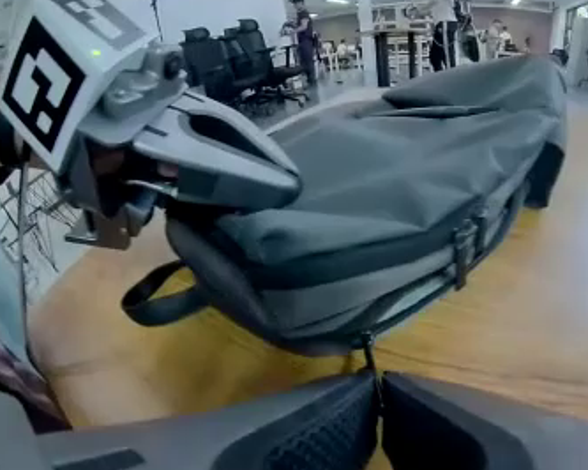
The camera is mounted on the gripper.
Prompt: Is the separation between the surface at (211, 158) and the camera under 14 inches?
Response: yes

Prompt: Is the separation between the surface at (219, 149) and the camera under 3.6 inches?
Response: no

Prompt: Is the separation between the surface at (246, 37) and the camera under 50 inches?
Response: no

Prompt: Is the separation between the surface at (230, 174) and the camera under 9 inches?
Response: yes

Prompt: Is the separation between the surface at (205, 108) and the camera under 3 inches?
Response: no

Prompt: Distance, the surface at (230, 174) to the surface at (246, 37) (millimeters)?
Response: approx 3752 millimeters

